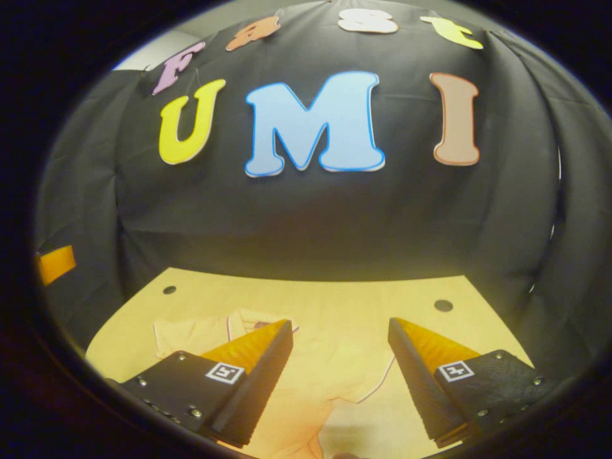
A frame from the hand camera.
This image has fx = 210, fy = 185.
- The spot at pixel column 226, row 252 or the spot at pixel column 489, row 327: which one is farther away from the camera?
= spot at pixel column 226, row 252
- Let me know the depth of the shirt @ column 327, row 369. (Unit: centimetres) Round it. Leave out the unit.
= 29
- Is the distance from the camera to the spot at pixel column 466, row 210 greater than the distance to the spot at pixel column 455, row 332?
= yep
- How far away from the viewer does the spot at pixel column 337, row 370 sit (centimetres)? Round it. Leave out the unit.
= 29
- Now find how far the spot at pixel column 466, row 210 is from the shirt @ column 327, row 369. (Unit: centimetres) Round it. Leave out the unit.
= 56
